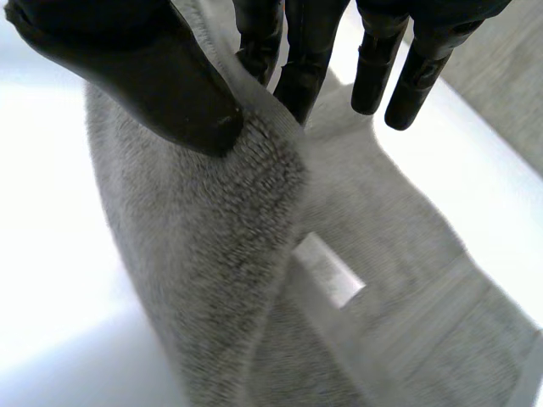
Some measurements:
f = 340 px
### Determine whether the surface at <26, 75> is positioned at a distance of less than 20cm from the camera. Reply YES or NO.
NO

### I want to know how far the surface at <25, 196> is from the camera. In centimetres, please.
About 23.3cm

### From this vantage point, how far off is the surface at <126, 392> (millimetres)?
About 193mm

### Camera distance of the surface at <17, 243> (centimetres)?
About 21.6cm

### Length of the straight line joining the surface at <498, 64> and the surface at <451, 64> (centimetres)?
About 8.3cm

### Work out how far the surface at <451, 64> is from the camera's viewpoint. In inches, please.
About 26.0in

